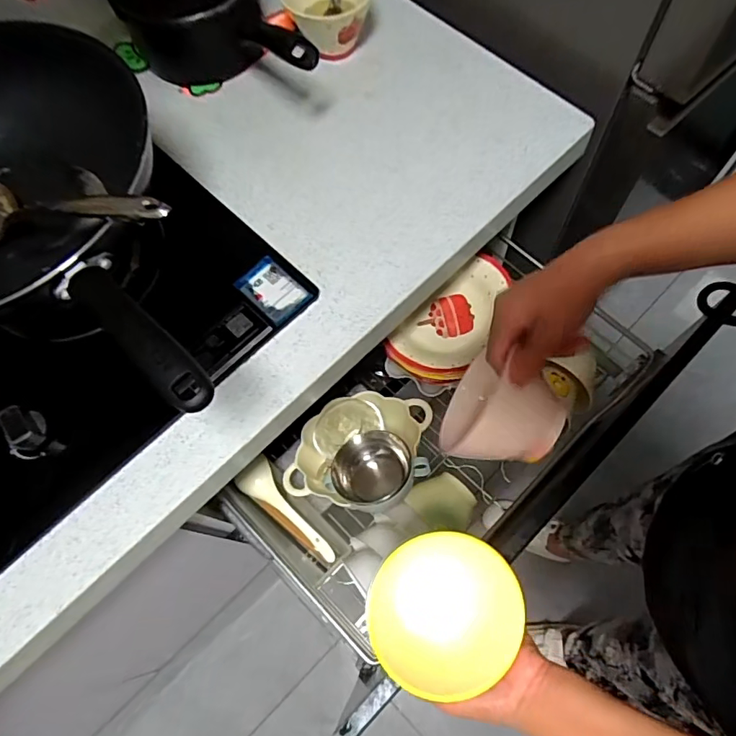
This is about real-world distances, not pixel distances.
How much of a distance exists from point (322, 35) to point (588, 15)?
0.674 meters

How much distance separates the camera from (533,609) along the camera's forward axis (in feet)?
3.629

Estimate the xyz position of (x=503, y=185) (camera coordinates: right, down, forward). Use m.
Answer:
(0.173, -0.226, 0.642)

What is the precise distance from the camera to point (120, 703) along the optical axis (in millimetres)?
1135

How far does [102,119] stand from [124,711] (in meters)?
1.255

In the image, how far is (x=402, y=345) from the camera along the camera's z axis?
2.400 ft

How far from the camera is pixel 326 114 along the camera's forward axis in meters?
0.705

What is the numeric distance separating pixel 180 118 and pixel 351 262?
32.4 centimetres

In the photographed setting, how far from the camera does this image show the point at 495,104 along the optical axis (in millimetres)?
689

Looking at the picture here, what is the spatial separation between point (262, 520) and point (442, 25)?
0.773 meters

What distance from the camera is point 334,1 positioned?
73.5 cm

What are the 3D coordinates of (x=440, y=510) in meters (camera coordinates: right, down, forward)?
(0.102, 0.202, 0.669)

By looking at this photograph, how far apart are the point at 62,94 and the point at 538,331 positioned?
54.4 centimetres

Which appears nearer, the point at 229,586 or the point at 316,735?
the point at 316,735

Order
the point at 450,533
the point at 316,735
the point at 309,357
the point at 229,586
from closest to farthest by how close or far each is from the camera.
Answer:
the point at 450,533 < the point at 309,357 < the point at 316,735 < the point at 229,586

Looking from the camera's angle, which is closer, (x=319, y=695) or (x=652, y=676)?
(x=652, y=676)

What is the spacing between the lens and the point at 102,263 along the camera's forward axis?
45.5 cm

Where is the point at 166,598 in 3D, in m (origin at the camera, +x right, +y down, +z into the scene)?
(-0.528, 0.611, 1.272)

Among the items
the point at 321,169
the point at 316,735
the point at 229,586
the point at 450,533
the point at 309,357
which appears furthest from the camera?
the point at 229,586

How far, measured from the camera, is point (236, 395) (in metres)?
0.546

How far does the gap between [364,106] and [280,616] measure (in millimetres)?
1077

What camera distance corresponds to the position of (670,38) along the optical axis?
23.17 inches

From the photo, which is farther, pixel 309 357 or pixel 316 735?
pixel 316 735
